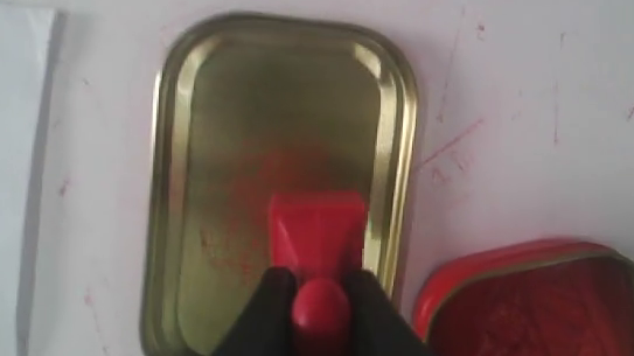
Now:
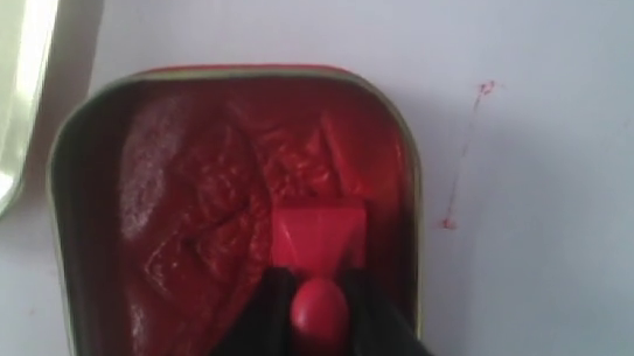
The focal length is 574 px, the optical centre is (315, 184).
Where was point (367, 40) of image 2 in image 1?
[592, 227]
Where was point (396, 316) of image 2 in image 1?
on the gripper
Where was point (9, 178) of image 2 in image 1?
out of view
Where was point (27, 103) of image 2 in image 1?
hidden
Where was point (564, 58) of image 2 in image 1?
out of view
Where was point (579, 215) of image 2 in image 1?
out of view
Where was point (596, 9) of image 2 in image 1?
out of view
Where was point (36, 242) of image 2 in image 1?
out of view
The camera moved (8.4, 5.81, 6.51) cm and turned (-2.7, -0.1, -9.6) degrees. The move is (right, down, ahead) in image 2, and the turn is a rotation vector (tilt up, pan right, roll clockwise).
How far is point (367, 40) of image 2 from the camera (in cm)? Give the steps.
In image 1: (592, 227)
Lens distortion: small
Corrected for the turn = (592, 227) rotated by (2.7, 0.1, 9.6) degrees = (583, 245)
Shift in x = 583 - 367 = 216 px
Pixels from centre = 583 - 315 = 268 px
Depth = (focal length · move right - pixels from centre · move ahead) / shift = (574 · 8.4 - 268 · 6.51) / 216 = (4821.6 - 1744.68) / 216 = 3076.92 / 216 = 14.2 cm
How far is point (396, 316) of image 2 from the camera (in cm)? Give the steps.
In image 1: it moves with the camera, so can't triangulate
Estimated depth ≈ 9.7 cm
